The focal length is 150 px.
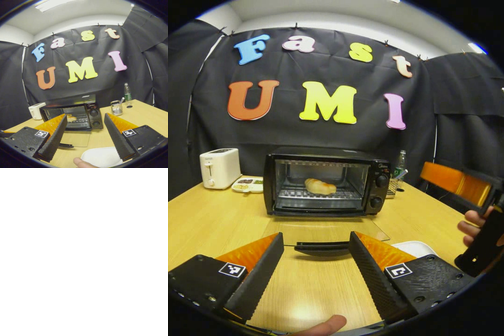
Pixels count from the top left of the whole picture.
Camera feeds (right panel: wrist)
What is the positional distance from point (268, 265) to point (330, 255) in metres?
0.18

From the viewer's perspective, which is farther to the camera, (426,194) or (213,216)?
(426,194)

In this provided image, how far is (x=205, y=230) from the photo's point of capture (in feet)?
0.71

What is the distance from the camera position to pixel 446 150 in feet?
2.90

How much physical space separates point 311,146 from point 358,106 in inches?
16.11

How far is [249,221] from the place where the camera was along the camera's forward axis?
0.31 m

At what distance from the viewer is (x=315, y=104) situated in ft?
2.54

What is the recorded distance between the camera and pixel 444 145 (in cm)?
88.0

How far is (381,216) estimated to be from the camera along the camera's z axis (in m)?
0.42

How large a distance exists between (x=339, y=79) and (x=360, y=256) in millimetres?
988

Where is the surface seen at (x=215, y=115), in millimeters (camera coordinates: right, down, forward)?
(-676, -352, 597)

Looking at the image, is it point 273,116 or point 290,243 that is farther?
point 273,116

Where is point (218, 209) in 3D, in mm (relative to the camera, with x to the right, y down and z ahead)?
(-339, 139, 319)

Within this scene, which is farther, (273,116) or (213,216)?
(273,116)

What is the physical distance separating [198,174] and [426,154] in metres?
1.56

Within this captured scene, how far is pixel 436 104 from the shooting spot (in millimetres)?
839

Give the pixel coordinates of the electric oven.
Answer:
(325,181)

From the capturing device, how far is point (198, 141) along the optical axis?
59.1 cm
